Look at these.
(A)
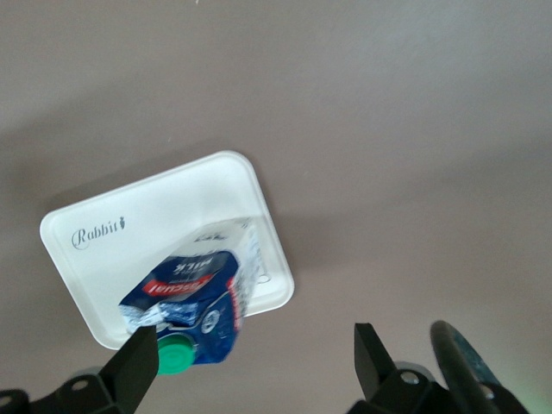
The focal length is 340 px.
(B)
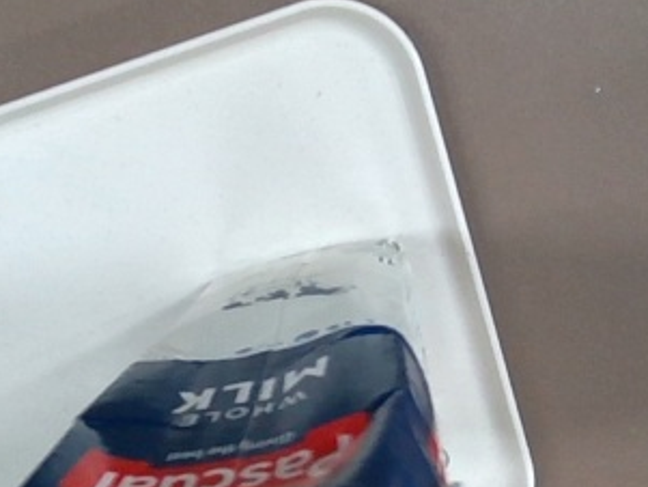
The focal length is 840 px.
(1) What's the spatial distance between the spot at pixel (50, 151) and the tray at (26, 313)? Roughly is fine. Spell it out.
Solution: six centimetres
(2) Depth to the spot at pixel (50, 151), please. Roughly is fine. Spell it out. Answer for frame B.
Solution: thirty centimetres
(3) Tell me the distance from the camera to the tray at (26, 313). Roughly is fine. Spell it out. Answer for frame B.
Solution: thirty-one centimetres
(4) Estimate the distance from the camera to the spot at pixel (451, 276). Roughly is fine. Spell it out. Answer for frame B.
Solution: thirty-one centimetres
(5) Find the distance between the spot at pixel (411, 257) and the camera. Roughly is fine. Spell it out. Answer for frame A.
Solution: forty-three centimetres
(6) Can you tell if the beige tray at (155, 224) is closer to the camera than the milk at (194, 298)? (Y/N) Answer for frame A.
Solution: N
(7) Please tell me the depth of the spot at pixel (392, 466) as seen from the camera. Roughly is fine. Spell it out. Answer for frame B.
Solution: fourteen centimetres
